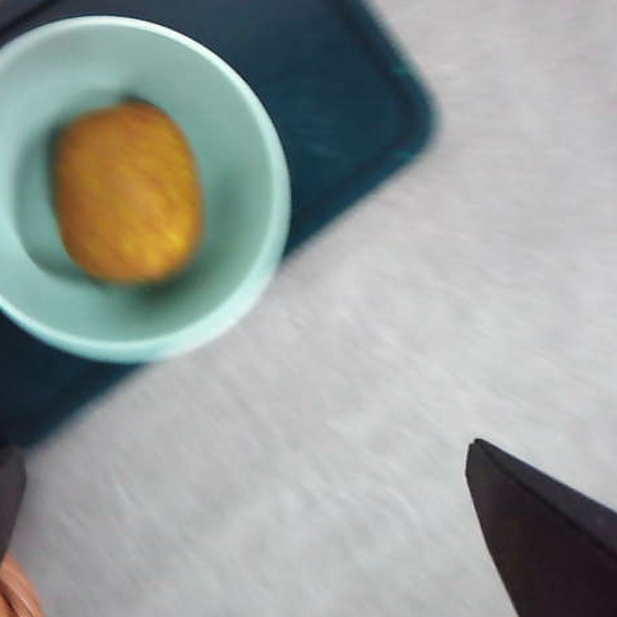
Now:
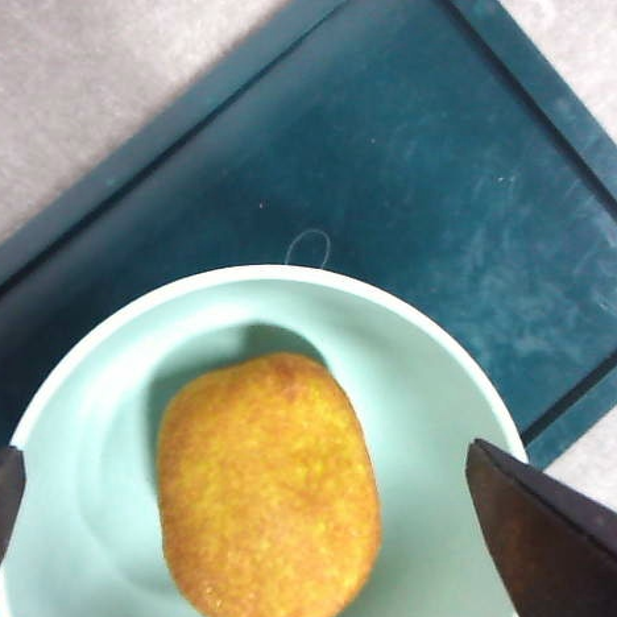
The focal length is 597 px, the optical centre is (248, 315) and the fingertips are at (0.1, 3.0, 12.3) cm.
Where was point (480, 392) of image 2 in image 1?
[256, 117]
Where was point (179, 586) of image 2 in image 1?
[68, 247]
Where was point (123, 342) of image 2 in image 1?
[35, 83]
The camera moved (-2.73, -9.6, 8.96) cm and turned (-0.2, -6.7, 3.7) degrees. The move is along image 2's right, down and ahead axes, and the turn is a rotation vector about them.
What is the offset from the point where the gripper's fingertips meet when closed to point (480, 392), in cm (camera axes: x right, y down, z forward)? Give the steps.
Same point in image 1: (256, 117)
Lens distortion: small
Without the rotation = (256, 117) rotated by (0.2, 6.7, -3.7) degrees = (313, 111)
Parallax in y = 111 - 392 = -281 px
Pixels from centre = 111 - 315 = -204 px
Depth = (focal length * move down - pixels from centre * move ahead) / parallax = (597 * (-9.6) - (-204) * 8.96) / (-281) = (-5731.2 - (-1827.84)) / (-281) = -3903.36 / (-281) = 13.9 cm
Right of the camera = (x - centre x) * depth / focal length = (480 - 248) * 13.9 / 597 = 5.4 cm
Down from the camera = (y - centre y) * depth / focal length = (392 - 315) * 13.9 / 597 = 1.8 cm
From the fingertips = (right, down, depth) - fingertips = (5.4, 1.8, 13.9) - (0.1, 3.0, 12.3) = (5.3, -1.2, 1.6) cm
Would the fingertips close on that exact spot? no
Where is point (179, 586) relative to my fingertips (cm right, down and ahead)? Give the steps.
Same point in image 1: (68, 247)
Lens distortion: small
Without the rotation = (68, 247) rotated by (0.2, 6.7, -3.7) degrees = (138, 256)
Parallax in y = 256 - 586 = -330 px
Pixels from centre = 256 - 315 = -59 px
Depth = (focal length * move down - pixels from centre * move ahead) / parallax = (597 * (-9.6) - (-59) * 8.96) / (-330) = (-5731.2 - (-528.64)) / (-330) = -5202.56 / (-330) = 15.8 cm
Right of the camera = (x - centre x) * depth / focal length = (179 - 248) * 15.8 / 597 = -1.8 cm
Down from the camera = (y - centre y) * depth / focal length = (586 - 315) * 15.8 / 597 = 7.2 cm
From the fingertips = (right, down, depth) - fingertips = (-1.8, 7.2, 15.8) - (0.1, 3.0, 12.3) = (-1.9, 4.2, 3.5) cm
Would the fingertips close on that exact spot? no
